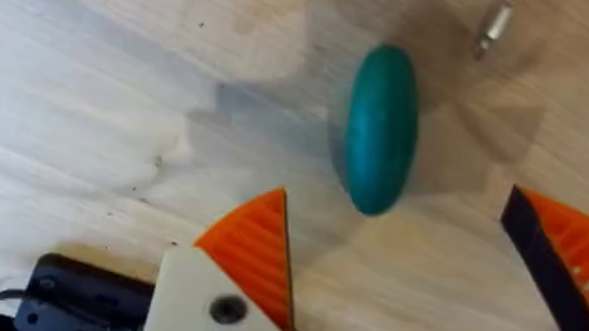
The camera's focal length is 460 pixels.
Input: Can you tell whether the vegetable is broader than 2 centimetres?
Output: Yep
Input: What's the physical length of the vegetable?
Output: About 8.5 centimetres
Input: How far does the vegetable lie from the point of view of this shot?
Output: About 21.2 centimetres
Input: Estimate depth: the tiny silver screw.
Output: About 21.7 centimetres
